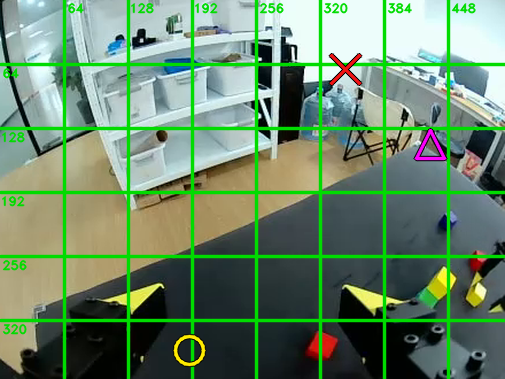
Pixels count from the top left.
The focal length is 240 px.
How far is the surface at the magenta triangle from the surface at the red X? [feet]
4.2
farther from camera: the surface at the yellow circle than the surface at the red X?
no
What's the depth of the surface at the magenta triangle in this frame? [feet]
7.0
